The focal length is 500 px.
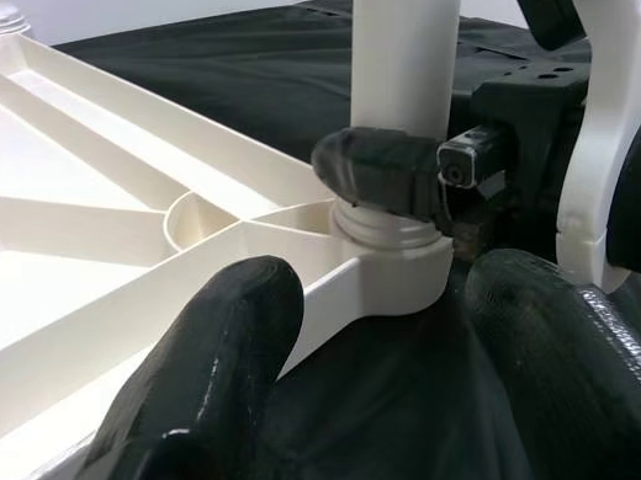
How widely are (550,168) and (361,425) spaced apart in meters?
0.102

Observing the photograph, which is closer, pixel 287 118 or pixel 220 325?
pixel 220 325

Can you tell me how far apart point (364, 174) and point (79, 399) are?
0.396ft

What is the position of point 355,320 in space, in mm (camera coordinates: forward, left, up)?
(209, -15, -34)

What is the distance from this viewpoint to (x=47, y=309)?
218mm

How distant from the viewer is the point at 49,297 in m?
0.224

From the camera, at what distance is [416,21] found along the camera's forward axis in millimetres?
148

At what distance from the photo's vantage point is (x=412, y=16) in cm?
14.8

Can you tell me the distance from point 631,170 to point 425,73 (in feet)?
0.230

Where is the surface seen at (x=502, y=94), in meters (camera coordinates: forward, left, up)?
(0.130, -0.048, 0.039)

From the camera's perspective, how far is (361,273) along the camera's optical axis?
7.48 inches

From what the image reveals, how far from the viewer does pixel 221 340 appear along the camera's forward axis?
0.068 metres

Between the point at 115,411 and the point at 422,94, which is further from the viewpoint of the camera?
the point at 422,94

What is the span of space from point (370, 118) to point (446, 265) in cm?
6.8

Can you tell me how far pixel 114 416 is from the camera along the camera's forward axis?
64 millimetres

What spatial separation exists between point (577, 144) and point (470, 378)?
101 millimetres

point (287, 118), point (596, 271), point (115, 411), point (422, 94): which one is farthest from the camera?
point (287, 118)

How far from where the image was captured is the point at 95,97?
1.188 ft

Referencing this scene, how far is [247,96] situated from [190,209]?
18.6 cm

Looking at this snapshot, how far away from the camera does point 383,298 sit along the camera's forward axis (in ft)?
0.649

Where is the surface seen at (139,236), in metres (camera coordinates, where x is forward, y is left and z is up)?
(0.231, 0.082, 0.001)

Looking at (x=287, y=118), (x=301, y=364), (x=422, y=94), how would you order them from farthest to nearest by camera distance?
(x=287, y=118)
(x=301, y=364)
(x=422, y=94)
